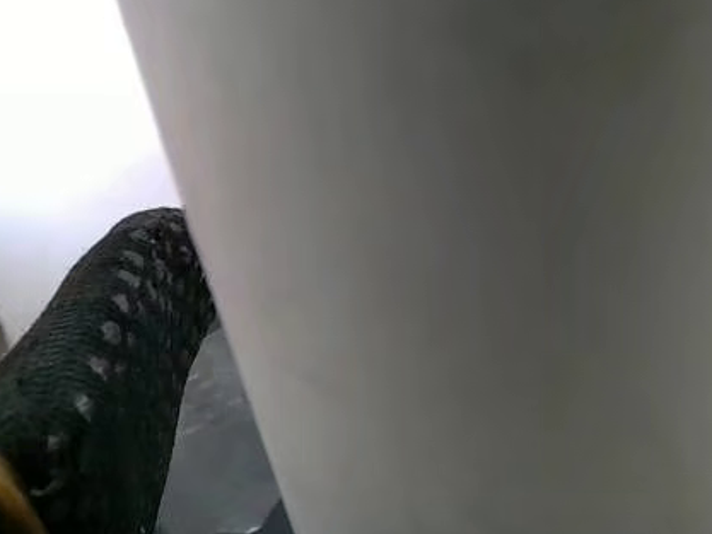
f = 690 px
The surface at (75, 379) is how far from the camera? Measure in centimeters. Approximately 6.0 centimeters
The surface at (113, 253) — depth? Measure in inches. Approximately 2.8 inches
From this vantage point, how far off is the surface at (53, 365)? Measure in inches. Approximately 2.4 inches
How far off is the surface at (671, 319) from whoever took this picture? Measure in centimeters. Approximately 4.8 centimeters
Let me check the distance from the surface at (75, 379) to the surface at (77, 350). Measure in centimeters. Approximately 0.3 centimeters
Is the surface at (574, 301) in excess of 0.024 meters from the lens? Yep
